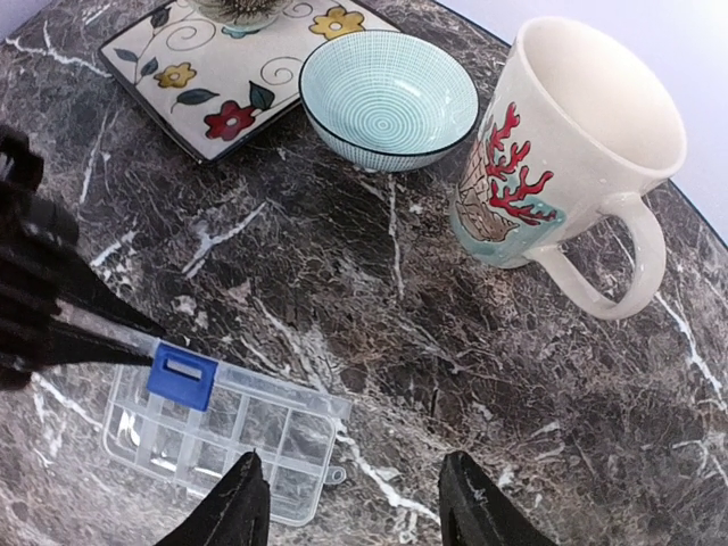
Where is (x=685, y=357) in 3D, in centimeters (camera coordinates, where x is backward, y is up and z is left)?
(-23.9, -7.0, -27.8)

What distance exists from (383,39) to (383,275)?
0.163 m

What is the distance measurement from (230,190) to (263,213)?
30mm

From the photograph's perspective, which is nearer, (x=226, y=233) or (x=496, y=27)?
(x=226, y=233)

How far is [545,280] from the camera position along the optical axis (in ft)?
0.814

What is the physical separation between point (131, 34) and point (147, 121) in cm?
11.3

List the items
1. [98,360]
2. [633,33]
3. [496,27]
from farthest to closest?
[496,27] > [633,33] > [98,360]

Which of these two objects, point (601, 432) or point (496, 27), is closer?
point (601, 432)

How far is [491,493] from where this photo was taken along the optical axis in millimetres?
70

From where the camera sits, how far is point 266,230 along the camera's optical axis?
242mm

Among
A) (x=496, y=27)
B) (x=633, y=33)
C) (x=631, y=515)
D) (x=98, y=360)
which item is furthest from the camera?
(x=496, y=27)

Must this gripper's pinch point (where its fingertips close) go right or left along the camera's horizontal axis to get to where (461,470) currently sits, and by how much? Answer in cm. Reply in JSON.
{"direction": "right", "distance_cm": 2.5}

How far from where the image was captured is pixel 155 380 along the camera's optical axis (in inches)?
4.99

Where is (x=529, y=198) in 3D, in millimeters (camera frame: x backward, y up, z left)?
(-164, 34, -81)

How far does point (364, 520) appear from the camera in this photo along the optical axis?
19.2 cm

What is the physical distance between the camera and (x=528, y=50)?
144mm

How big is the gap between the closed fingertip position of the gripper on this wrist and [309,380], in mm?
125

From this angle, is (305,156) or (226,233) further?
(305,156)

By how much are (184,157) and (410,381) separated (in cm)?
21.6

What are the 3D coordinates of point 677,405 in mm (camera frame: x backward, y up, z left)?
(-225, -105, -260)

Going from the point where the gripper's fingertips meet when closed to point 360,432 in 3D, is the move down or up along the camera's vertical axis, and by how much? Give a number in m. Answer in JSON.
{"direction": "down", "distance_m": 0.038}

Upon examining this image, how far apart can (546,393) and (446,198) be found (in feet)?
0.484

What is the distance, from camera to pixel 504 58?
318 millimetres

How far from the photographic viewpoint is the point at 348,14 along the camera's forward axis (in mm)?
300

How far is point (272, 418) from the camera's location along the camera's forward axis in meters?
0.207

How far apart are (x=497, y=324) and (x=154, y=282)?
0.722 ft

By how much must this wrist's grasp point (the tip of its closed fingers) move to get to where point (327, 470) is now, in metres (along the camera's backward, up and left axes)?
(-0.107, -0.059, 0.015)
